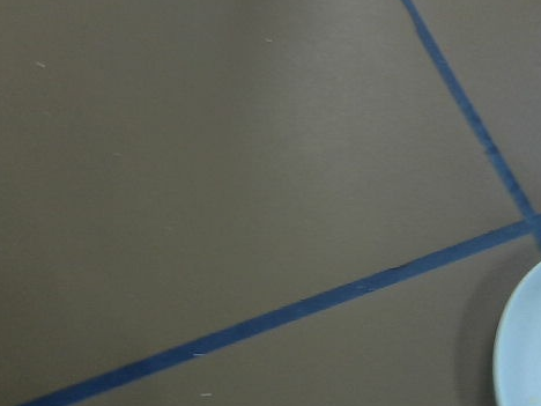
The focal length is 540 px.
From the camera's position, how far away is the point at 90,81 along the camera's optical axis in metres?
0.364

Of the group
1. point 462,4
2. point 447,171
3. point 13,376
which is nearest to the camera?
point 13,376

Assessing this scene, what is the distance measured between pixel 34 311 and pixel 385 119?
254 millimetres

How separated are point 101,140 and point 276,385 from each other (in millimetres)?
189

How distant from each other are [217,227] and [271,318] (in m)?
0.065

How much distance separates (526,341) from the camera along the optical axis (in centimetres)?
31.9

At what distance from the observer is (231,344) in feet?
1.016

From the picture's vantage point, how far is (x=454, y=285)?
0.334 metres

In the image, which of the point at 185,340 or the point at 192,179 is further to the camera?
the point at 192,179

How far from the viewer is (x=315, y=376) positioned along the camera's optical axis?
0.307m

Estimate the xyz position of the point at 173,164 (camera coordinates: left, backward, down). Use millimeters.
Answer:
(62, -347, -24)

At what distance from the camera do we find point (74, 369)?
29.9 centimetres

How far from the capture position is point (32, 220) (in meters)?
0.328

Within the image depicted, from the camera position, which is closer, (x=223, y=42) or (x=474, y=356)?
(x=474, y=356)

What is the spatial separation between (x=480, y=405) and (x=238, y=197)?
0.191 metres

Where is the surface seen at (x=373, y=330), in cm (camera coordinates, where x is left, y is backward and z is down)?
(-6.2, -31.9, 7.6)

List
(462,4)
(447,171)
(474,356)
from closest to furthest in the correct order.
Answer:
(474,356) < (447,171) < (462,4)

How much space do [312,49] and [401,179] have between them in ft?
0.371

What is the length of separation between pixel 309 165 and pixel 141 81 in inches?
4.98

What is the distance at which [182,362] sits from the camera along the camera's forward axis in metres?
0.304

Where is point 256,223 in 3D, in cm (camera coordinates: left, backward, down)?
(0.9, -33.7, 1.3)

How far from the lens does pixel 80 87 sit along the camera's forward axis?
0.362 meters
